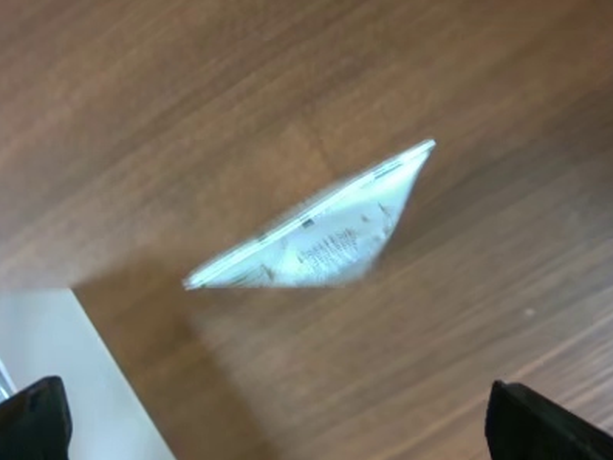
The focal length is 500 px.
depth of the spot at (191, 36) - 36.7 centimeters
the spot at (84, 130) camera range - 37.1 centimeters
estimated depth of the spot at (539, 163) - 33.4 centimeters
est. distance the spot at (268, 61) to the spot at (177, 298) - 18.2 centimeters
